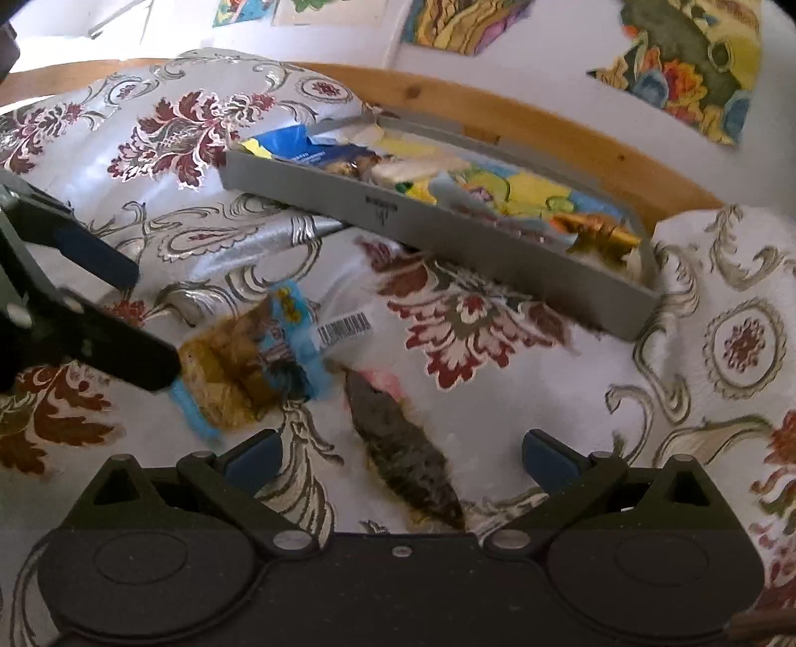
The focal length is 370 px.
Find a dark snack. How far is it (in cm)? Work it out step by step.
Pixel: (405, 458)
Edge pixels: (373, 468), (423, 430)
Size in pixels = sqrt((423 - 373)**2 + (468 - 430)**2) = 63 px
Actual size ~ 2.7 cm
Depth = focal length * actual size / size in pixels = 370 * 2.7 / 63 = 15.9 cm
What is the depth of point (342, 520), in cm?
13.2
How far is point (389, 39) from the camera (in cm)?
45.3
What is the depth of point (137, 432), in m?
0.14
